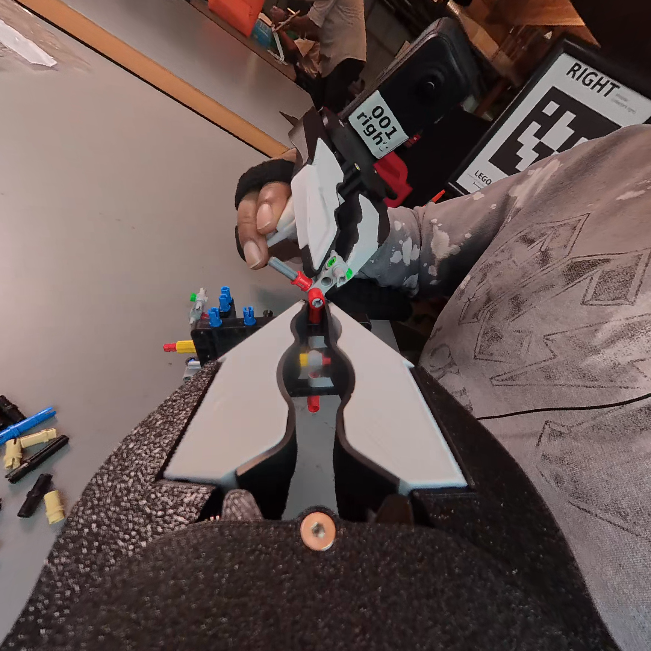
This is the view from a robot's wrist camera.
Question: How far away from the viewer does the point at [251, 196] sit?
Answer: 0.200 meters.

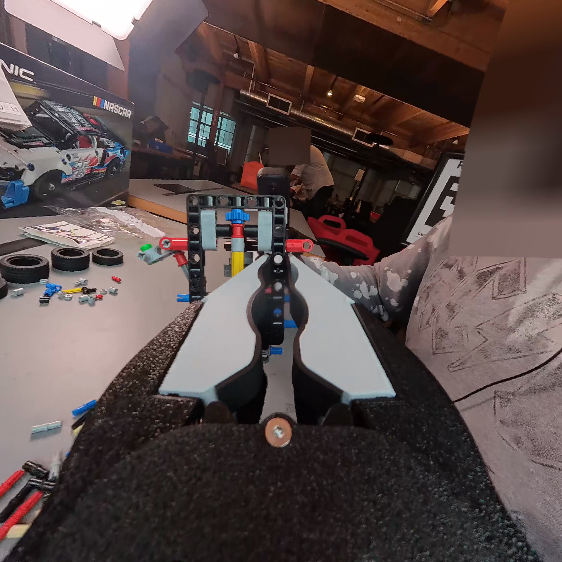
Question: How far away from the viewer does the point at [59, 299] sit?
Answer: 0.291 meters.

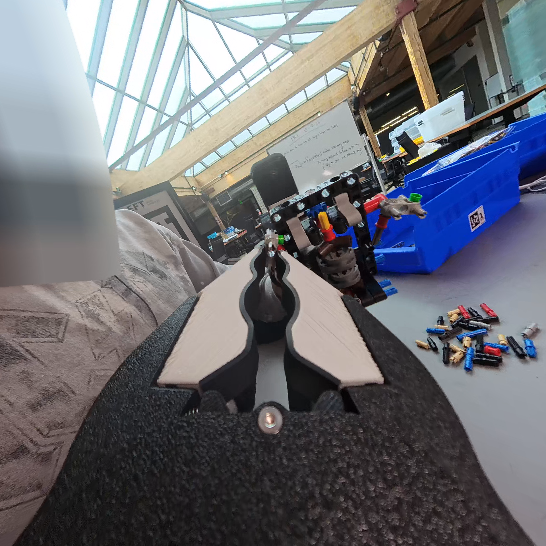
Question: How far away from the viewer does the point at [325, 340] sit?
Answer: 0.076 meters.

